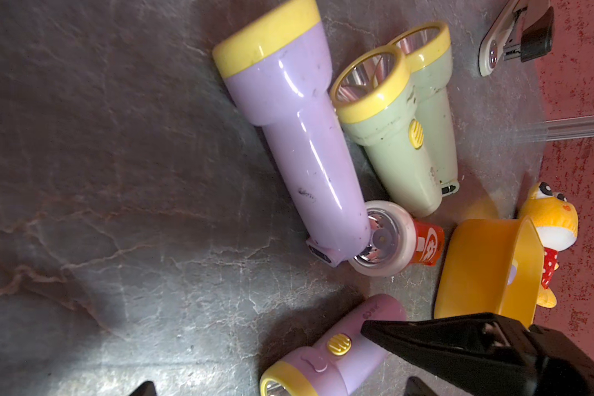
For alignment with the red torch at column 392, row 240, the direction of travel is right.
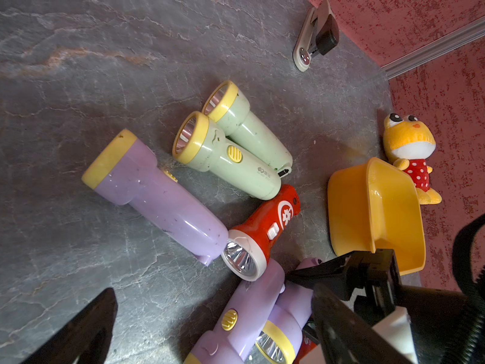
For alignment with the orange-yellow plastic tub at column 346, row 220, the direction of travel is right.
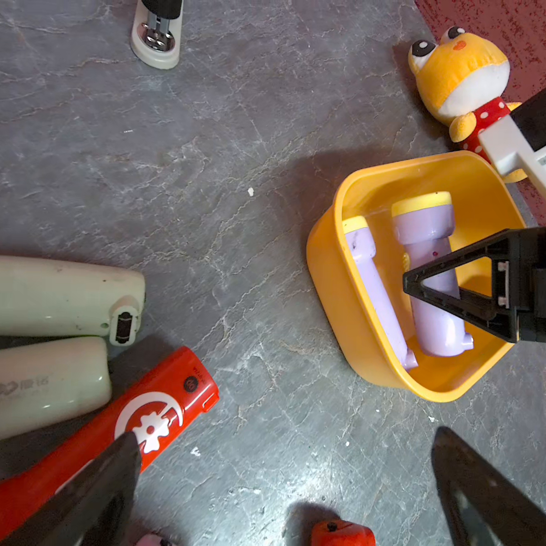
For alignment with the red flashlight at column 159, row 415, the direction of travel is left.
